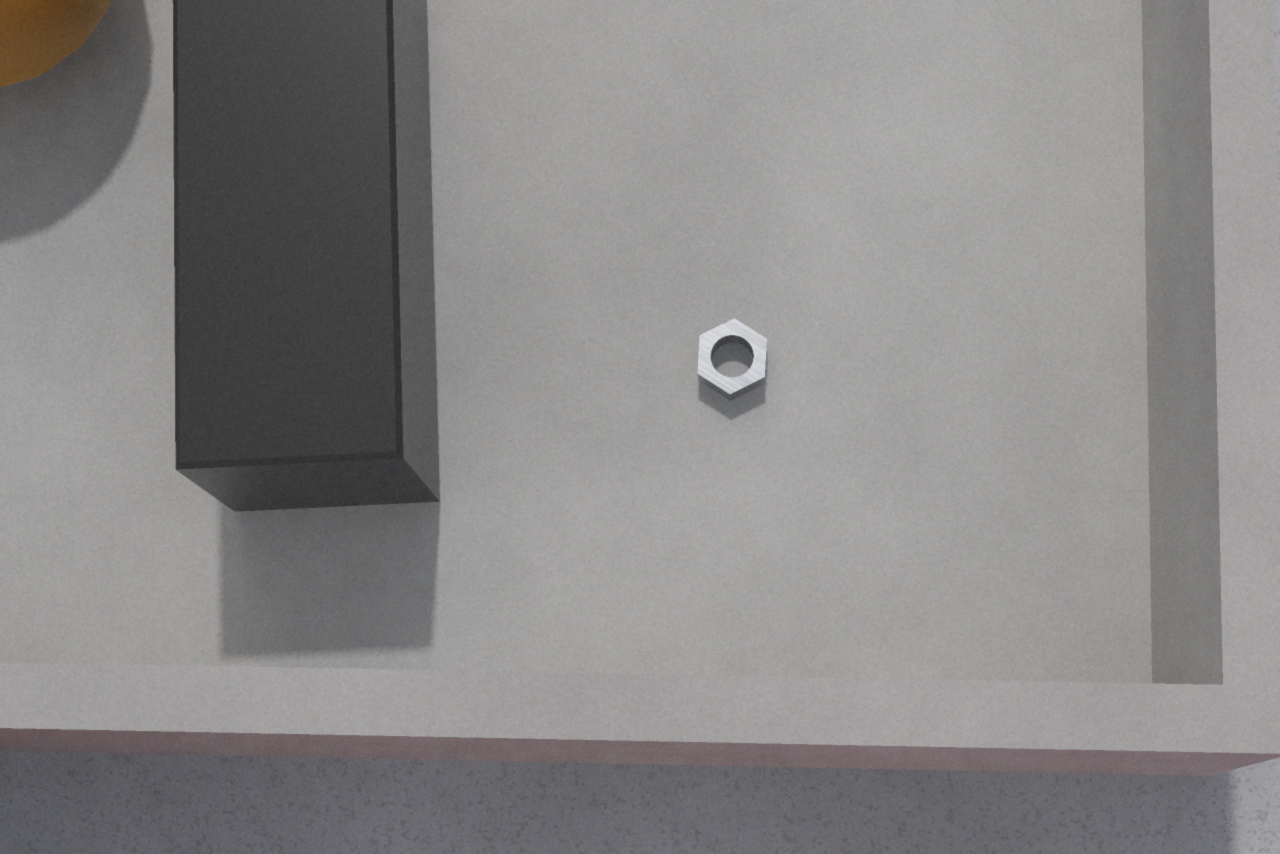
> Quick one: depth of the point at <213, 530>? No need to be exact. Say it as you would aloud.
Four hundred seventy-three millimetres
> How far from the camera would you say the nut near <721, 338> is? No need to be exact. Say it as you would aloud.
Four hundred sixty-nine millimetres
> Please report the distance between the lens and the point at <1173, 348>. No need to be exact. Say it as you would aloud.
Four hundred thirty-nine millimetres
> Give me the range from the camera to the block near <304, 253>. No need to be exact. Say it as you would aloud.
Four hundred thirty millimetres
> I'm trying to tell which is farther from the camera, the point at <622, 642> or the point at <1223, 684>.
The point at <622, 642>
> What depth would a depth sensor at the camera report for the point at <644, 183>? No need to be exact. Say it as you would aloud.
Four hundred eighty-two millimetres
